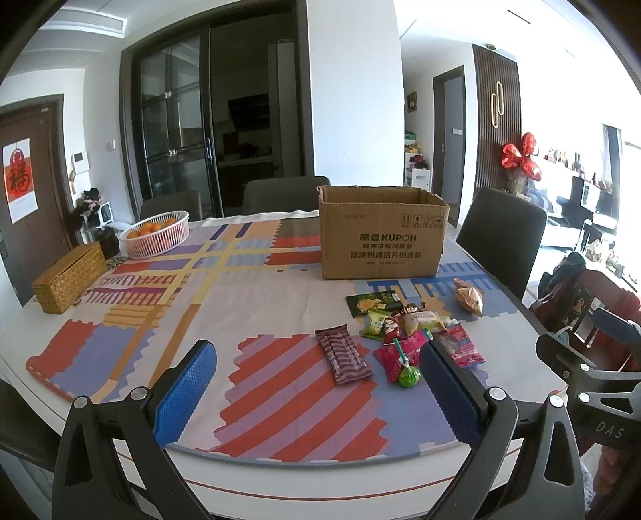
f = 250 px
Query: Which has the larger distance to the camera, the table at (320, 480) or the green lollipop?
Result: green lollipop
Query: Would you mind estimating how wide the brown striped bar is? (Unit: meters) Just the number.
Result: 0.042
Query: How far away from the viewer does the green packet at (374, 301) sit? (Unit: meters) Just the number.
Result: 0.388
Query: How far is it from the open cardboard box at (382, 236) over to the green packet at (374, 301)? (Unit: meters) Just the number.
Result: 0.114
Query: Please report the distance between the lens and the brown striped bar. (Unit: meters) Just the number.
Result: 0.298
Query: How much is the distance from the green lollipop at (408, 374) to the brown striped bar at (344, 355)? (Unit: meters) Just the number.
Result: 0.085
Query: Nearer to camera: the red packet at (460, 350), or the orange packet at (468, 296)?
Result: red packet
